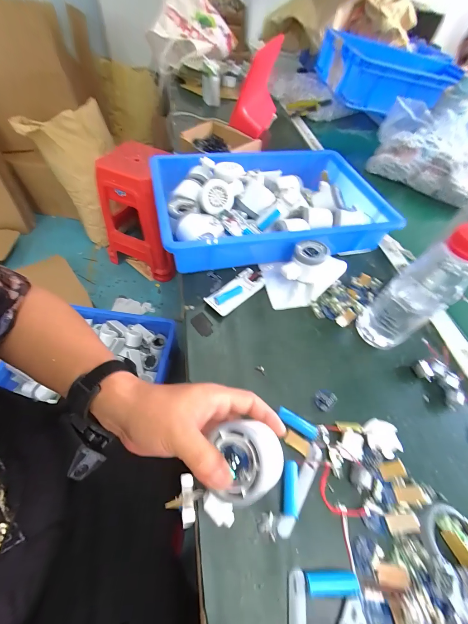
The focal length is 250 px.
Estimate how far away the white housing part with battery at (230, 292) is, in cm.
42.1
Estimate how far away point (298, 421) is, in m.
0.306
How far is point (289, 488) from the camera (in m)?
0.270
